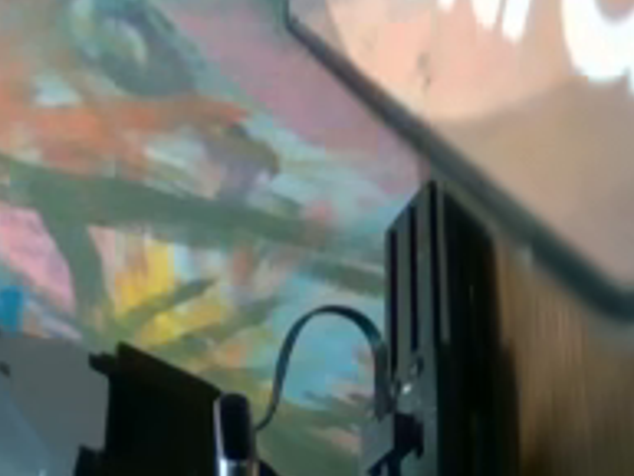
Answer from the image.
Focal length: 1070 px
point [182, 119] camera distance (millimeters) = 1014
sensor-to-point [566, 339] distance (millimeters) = 403
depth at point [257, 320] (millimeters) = 1262
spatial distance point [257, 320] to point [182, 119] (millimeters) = 328
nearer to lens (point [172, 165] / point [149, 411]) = point [149, 411]
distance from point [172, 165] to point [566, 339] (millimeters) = 714
